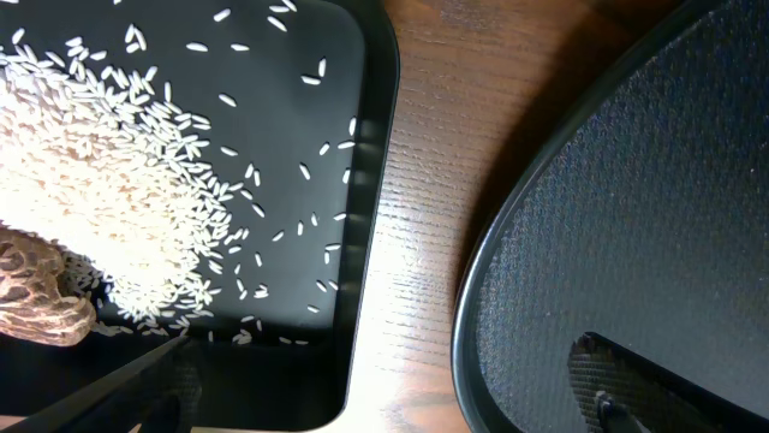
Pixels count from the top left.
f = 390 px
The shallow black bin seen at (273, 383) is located 5 inches from the end effector's fingertips.
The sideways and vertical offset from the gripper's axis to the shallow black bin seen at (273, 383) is 2 inches to the left and 3 inches down.
